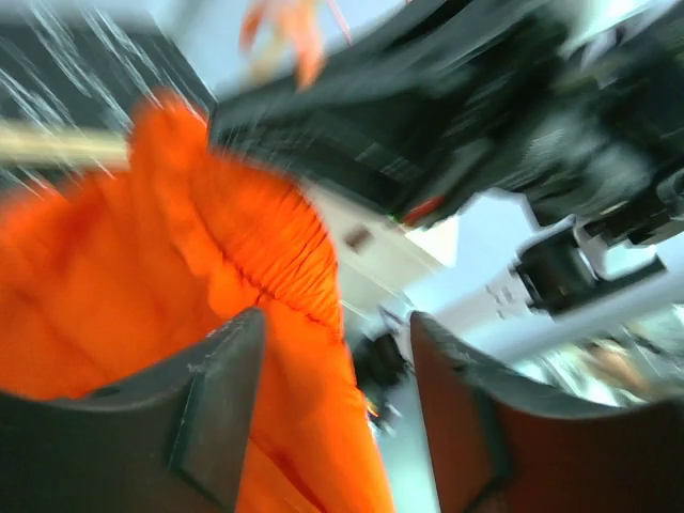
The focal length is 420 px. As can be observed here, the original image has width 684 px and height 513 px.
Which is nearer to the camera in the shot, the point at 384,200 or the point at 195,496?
the point at 195,496

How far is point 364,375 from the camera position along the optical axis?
0.667 m

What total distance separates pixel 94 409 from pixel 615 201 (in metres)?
0.248

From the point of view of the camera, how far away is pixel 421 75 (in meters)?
0.142

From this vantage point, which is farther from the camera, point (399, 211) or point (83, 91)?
point (83, 91)

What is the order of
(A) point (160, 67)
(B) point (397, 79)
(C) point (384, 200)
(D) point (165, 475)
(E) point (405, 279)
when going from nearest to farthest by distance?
(D) point (165, 475), (B) point (397, 79), (C) point (384, 200), (E) point (405, 279), (A) point (160, 67)

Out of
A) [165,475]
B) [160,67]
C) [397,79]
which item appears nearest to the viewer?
[165,475]

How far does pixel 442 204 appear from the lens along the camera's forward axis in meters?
0.182

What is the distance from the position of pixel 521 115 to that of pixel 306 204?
3.80 inches

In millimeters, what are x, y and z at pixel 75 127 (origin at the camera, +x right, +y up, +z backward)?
(-400, 198, -614)

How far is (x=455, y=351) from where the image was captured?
101 millimetres

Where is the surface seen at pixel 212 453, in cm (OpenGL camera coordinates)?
(-2.8, -4.2, -8.9)

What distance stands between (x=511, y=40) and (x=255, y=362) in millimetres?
132

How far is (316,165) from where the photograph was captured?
173mm

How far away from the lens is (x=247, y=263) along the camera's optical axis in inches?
7.85

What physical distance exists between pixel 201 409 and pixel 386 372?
0.561m

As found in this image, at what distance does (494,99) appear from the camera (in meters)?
0.149

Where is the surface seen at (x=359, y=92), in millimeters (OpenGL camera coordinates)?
(6, 61, -152)

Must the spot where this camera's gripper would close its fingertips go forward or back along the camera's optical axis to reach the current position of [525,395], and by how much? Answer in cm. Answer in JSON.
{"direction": "back", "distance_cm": 7.7}

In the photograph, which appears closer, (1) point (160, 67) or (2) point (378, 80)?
(2) point (378, 80)

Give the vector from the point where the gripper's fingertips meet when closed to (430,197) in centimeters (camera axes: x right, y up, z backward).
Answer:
(3.9, 4.7, -3.1)

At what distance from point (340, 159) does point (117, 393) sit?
125mm

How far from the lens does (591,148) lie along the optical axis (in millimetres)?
187

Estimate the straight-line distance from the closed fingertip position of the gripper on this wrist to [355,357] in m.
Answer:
0.574

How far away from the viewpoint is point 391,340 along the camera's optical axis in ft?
2.033

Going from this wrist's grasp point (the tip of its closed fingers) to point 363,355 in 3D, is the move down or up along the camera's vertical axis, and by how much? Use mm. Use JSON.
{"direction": "down", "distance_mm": 137}

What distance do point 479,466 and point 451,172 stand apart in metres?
0.122
